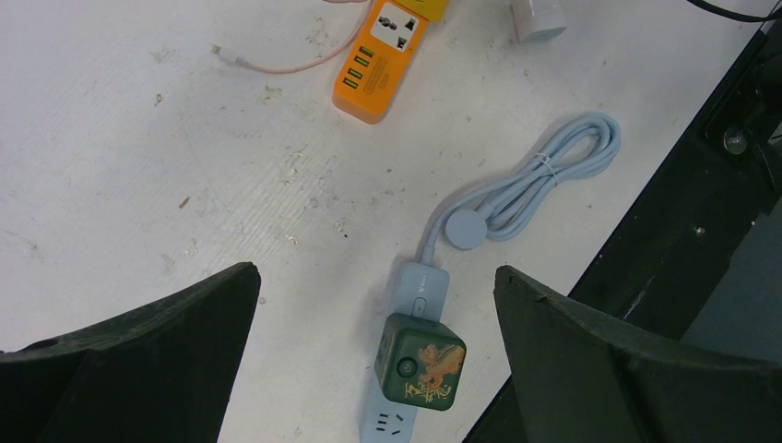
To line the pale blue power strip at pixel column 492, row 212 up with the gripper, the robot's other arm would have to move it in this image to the left.
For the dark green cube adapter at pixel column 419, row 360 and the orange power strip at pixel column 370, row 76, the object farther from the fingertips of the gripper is the orange power strip.
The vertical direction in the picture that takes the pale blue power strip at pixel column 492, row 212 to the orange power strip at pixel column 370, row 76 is up.
